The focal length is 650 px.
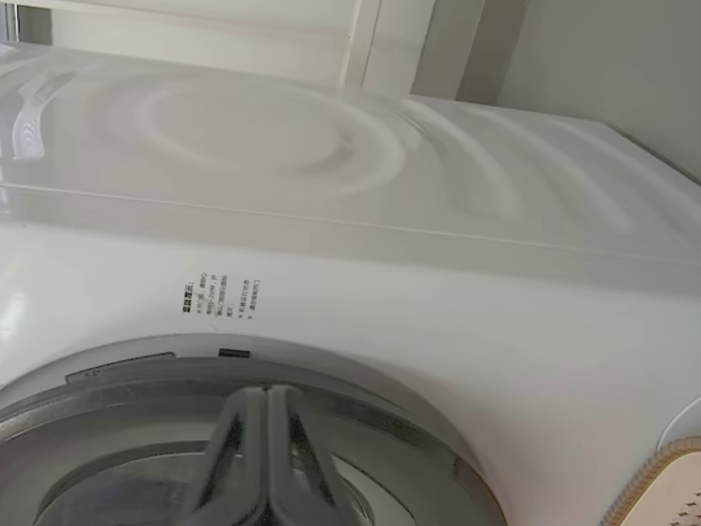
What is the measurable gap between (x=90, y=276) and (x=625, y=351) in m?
0.352

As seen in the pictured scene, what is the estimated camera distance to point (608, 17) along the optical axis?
104.3 centimetres

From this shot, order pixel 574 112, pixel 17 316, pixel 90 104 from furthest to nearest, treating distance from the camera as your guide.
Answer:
pixel 574 112, pixel 90 104, pixel 17 316

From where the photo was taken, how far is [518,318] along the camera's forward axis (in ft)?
1.441

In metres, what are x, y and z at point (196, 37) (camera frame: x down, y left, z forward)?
(-0.394, 0.275, 1.169)

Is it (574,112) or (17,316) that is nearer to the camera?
(17,316)

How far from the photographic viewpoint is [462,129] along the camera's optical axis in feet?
2.382

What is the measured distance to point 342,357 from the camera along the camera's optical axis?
1.403 feet

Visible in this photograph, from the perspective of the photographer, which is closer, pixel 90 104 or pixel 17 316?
pixel 17 316

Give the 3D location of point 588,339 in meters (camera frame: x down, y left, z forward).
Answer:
(0.052, -0.153, 0.450)

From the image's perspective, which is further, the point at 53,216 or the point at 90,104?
the point at 90,104

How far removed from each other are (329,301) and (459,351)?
0.094m

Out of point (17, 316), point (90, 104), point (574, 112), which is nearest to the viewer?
point (17, 316)

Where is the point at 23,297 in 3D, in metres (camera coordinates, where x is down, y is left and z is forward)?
(0.020, 0.208, 0.386)

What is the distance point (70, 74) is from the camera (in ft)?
2.114

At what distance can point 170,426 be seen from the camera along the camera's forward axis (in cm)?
39.7

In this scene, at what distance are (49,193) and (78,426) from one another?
0.161 m

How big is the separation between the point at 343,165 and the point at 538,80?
745 millimetres

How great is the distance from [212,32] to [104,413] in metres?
0.946

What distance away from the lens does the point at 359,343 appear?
0.426 meters

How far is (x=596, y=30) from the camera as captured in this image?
1.065 meters

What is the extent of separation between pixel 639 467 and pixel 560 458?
2.45 inches

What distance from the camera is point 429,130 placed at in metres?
0.703
